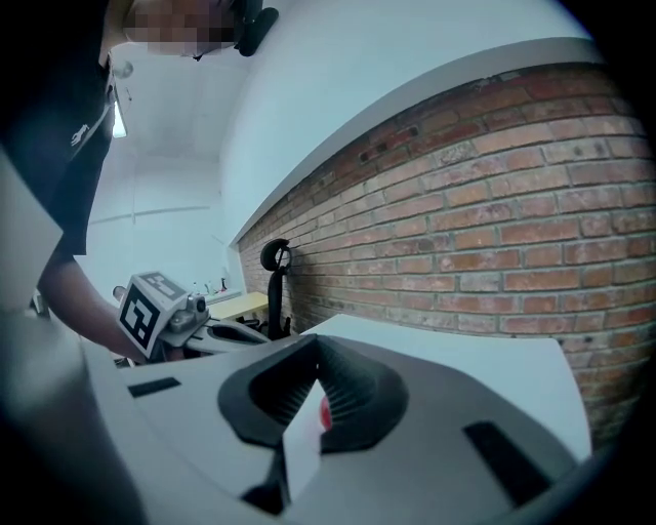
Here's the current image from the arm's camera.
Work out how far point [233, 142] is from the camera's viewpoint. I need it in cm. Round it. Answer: Approx. 128 cm
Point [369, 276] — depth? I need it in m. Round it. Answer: Approx. 0.56 m
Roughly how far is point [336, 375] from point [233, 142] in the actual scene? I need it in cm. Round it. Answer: Approx. 205 cm
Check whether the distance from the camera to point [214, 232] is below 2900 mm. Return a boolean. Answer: True
